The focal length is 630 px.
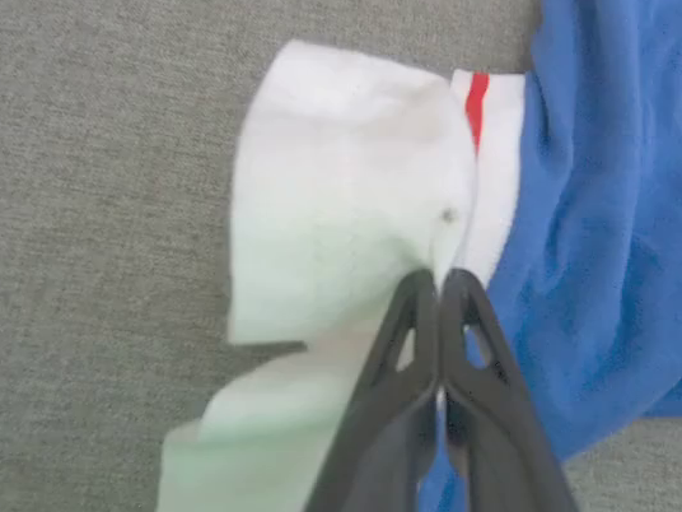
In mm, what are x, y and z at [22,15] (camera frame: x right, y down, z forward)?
(-83, -63, 171)

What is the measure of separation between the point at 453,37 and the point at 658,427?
0.131 m

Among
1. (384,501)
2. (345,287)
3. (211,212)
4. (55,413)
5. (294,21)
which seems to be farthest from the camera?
(294,21)

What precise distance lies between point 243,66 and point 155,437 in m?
0.100

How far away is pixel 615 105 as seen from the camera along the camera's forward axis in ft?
0.511

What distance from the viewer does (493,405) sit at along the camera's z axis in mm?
74

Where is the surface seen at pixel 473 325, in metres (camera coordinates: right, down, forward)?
(0.020, 0.010, 0.093)

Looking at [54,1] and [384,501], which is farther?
[54,1]

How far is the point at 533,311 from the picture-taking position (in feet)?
0.456

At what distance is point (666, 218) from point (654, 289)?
0.028 m

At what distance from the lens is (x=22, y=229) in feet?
0.492

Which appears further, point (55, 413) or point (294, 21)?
point (294, 21)

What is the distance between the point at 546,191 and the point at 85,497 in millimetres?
121

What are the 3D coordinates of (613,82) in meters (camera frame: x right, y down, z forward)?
(0.073, -0.047, 0.159)

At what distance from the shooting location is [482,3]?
0.203 m

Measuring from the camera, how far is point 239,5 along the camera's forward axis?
184 mm

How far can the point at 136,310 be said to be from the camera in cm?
14.8

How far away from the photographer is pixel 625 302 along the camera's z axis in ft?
0.463

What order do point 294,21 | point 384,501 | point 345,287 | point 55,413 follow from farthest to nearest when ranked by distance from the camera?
point 294,21 > point 55,413 > point 345,287 > point 384,501

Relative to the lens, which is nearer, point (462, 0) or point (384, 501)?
point (384, 501)

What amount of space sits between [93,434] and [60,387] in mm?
12

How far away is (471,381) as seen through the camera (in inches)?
3.08
